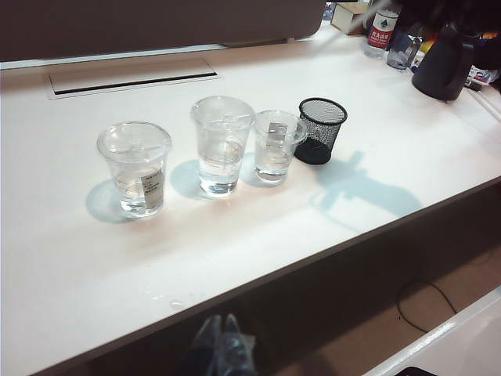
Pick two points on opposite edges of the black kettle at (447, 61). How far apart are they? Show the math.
True size ≈ 12.0 cm
Edge pixels: (427, 52), (468, 72)
Size in pixels = √((468 − 427)² + (72 − 52)²) = 46 px
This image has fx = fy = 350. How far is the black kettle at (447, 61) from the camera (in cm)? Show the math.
Distance from the camera = focal length × true size / size in pixels = 350 × 12.0 / 46 = 91.3 cm
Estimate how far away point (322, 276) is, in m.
1.363
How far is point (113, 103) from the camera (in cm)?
76.4
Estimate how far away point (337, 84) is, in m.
0.985
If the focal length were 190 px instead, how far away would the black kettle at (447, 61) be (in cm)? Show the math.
Distance from the camera = focal length × true size / size in pixels = 190 × 12.0 / 46 = 49.6 cm
